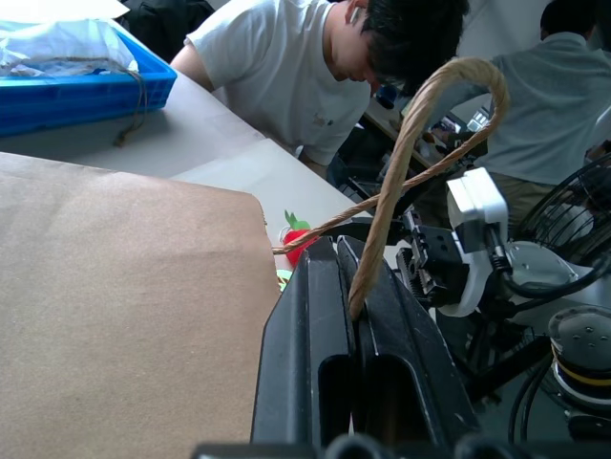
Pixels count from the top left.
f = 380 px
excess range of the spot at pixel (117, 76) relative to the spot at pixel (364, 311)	0.359 metres
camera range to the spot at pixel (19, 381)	0.170 metres
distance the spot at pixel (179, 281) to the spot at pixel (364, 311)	0.189 metres
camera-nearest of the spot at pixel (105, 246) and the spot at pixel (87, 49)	the spot at pixel (105, 246)
